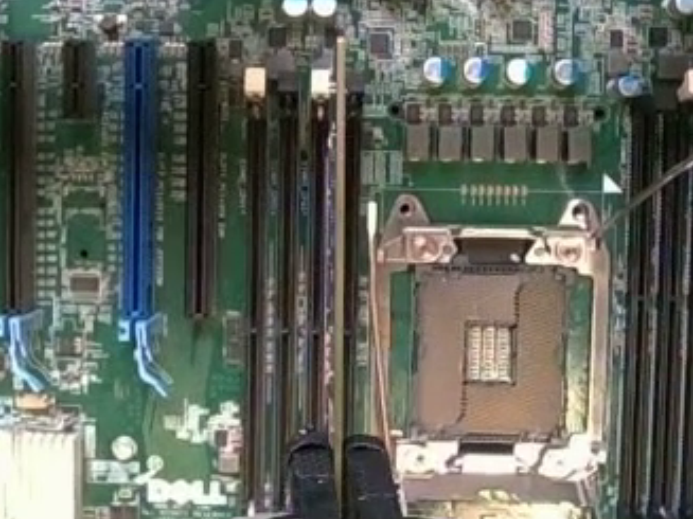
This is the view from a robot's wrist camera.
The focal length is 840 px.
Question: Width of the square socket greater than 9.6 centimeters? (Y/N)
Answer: N

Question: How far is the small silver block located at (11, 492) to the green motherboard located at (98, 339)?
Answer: 5.7 centimeters

